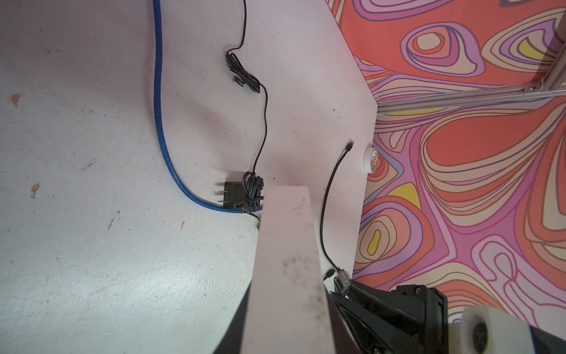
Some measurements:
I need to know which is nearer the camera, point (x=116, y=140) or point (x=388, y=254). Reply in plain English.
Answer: It's point (x=116, y=140).
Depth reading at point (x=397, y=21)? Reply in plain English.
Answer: It's 50.5 centimeters away.
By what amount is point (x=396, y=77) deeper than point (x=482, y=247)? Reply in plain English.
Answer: Depth difference is 11.1 centimeters.
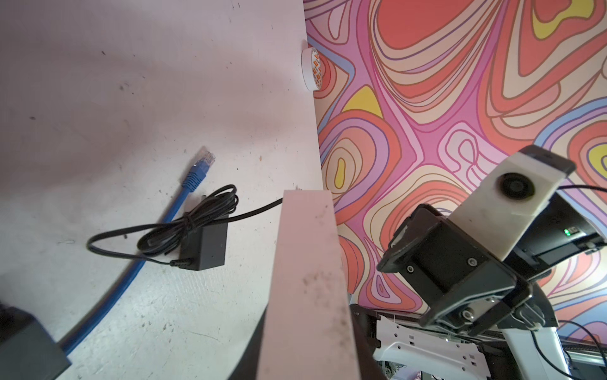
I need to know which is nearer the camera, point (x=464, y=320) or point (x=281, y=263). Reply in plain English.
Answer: It's point (x=281, y=263).
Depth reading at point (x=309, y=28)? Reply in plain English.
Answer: It's 59.9 centimeters away.
